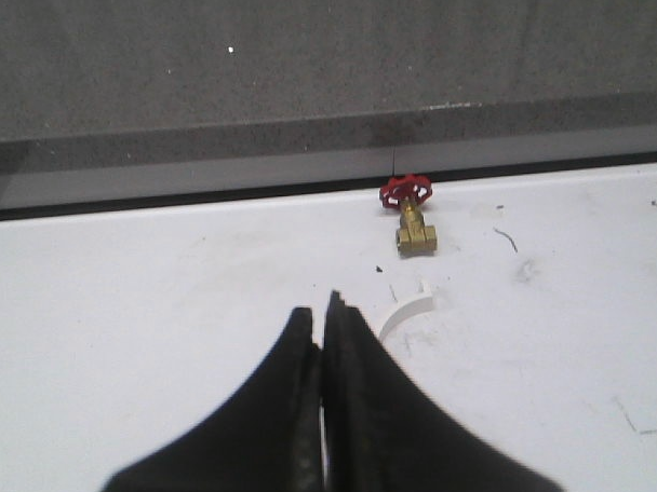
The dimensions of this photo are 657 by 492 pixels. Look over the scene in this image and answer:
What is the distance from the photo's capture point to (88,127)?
494 mm

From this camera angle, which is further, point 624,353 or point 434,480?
point 624,353

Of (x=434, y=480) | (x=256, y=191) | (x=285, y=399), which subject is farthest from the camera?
(x=256, y=191)

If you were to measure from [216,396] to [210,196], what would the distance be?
0.23 metres

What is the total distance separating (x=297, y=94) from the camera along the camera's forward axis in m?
0.52

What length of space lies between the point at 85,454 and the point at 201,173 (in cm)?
27.2

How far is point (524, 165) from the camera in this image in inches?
22.32

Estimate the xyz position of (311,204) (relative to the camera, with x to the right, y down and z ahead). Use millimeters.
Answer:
(-17, -43, 544)

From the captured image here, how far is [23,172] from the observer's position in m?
0.51

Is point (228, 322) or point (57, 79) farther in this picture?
point (57, 79)

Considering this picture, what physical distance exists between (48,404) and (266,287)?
18.7 cm

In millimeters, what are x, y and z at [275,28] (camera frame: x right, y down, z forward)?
(-50, -205, 492)

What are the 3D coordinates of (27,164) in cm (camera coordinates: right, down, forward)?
(-28.6, -7.8, 50.5)

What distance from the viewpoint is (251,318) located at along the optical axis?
17.64 inches

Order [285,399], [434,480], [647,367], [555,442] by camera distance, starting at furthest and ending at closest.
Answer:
[647,367] → [555,442] → [285,399] → [434,480]

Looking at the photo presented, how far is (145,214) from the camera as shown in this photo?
54.6 centimetres

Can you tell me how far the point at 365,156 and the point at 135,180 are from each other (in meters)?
0.23

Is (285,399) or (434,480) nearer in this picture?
(434,480)

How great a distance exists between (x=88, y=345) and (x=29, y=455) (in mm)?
90

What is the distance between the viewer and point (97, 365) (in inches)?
16.71

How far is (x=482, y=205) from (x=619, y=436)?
0.783 ft

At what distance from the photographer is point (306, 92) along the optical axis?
52.0 centimetres

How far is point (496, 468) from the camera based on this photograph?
0.212 ft
